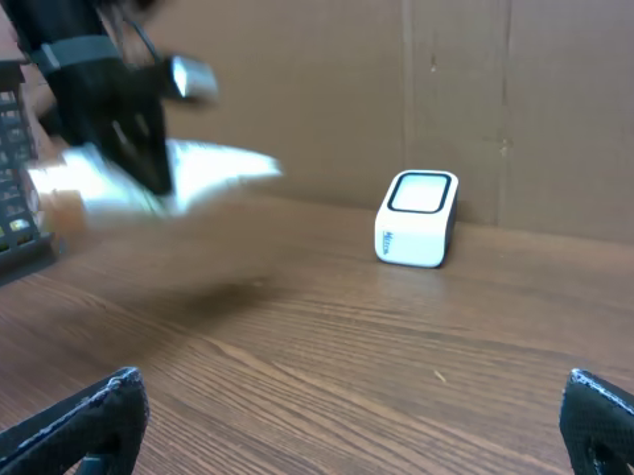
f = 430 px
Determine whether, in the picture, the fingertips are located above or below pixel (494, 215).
below
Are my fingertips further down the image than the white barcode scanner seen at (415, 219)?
yes
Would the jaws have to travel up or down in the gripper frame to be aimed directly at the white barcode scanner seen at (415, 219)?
down
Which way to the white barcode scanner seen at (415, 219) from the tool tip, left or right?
right
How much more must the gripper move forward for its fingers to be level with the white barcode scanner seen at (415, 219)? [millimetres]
412 mm
